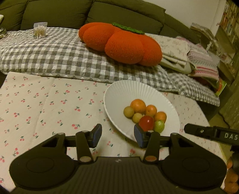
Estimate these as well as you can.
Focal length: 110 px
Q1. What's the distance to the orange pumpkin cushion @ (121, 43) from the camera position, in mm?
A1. 310

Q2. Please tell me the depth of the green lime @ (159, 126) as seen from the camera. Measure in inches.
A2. 9.0

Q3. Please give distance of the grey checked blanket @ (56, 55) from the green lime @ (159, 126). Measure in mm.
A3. 355

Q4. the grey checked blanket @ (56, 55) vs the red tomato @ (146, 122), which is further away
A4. grey checked blanket

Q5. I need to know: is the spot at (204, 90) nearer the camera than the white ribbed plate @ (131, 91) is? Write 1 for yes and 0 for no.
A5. 0

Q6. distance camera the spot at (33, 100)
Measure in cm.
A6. 22.1

